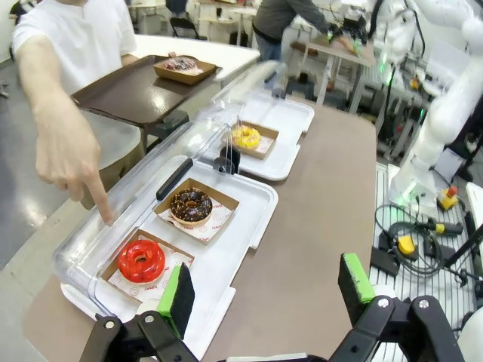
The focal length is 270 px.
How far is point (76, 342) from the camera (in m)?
0.37
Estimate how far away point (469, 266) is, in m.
0.71
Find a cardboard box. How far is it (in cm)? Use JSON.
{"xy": [204, 233], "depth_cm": 55.6}
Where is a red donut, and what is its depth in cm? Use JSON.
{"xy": [141, 259], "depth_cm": 46.9}
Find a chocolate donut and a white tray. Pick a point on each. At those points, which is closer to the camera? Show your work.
Chocolate donut: pixel (190, 207), depth ≈ 57.7 cm
White tray: pixel (216, 262), depth ≈ 51.8 cm
Depths: 51.8 < 57.7
Closer: white tray
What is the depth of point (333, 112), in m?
1.03
